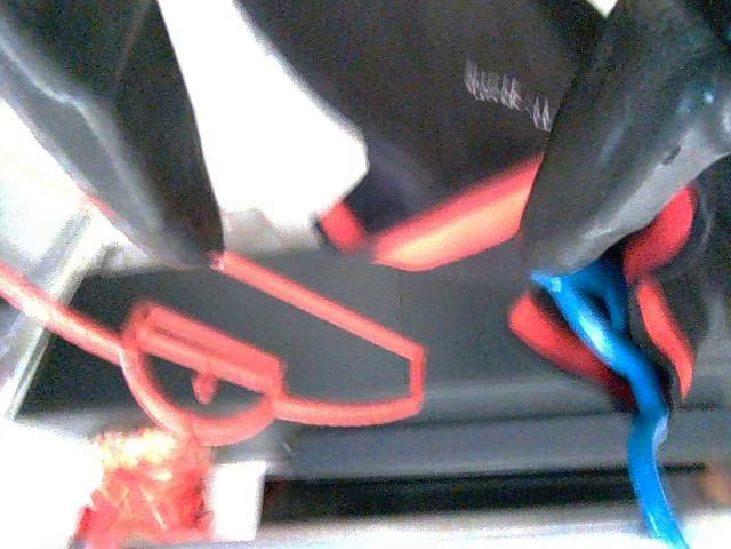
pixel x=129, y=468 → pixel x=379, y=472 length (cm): 49.6
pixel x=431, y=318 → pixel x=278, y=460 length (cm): 48.1
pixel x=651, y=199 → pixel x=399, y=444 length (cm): 86.2
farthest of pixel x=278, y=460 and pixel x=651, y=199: pixel x=278, y=460
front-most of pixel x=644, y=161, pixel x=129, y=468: pixel x=644, y=161
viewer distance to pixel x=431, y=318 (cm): 81.0
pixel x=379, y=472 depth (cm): 85.8
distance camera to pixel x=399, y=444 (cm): 86.6
